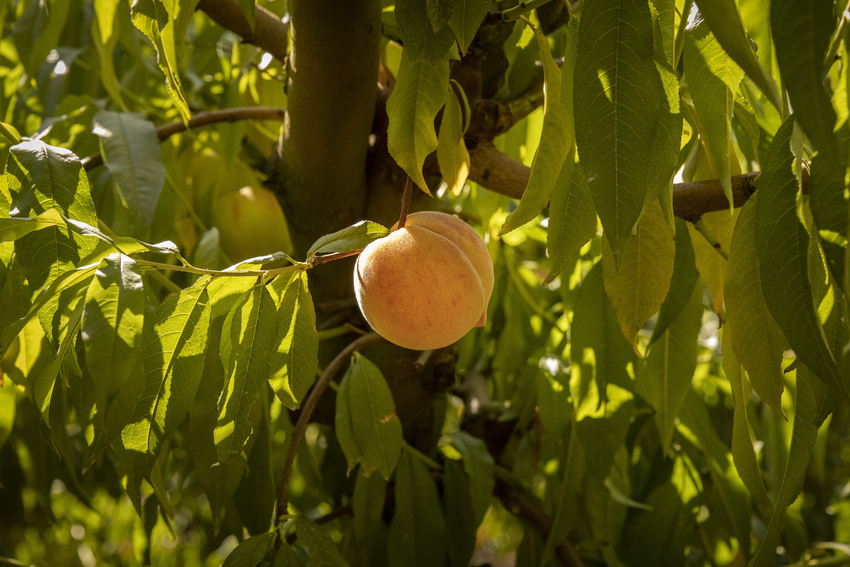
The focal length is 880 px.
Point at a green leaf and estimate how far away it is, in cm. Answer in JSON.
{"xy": [789, 262], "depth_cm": 38.1}
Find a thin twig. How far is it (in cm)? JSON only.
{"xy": [204, 122], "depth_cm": 72.0}
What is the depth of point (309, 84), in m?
0.609
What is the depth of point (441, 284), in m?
0.472
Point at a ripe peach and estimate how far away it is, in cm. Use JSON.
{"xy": [424, 281], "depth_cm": 47.0}
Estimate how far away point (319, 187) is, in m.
0.694
